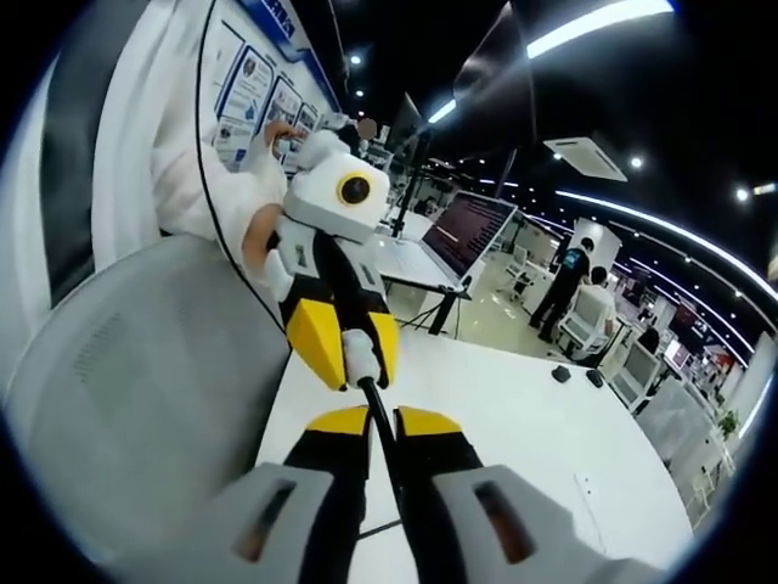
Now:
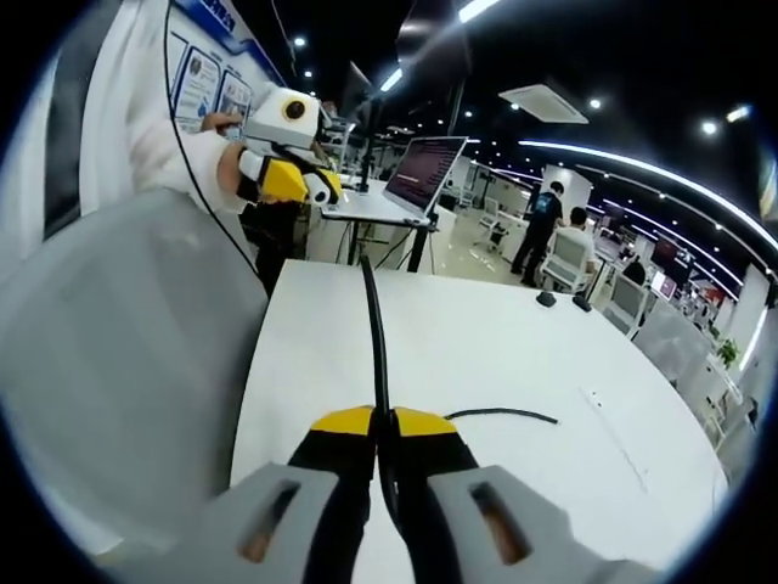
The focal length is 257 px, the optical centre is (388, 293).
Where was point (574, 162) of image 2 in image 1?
[607, 218]
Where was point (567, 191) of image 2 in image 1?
[596, 248]
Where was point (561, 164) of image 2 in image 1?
[593, 219]
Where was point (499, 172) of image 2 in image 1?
[531, 218]
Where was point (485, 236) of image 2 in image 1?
[509, 284]
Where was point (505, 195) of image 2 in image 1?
[533, 241]
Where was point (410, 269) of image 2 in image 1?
[435, 326]
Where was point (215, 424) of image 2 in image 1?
[225, 473]
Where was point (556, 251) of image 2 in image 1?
[576, 308]
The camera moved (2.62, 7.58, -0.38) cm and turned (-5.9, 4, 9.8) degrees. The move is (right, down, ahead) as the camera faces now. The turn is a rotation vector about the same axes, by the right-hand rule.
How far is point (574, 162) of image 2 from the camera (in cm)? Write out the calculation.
In image 1: (607, 218)
Lens distortion: too large to triangulate
Depth ≈ 415.8 cm
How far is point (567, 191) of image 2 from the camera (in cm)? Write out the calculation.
In image 1: (596, 248)
Lens distortion: too large to triangulate
Depth ≈ 457.8 cm
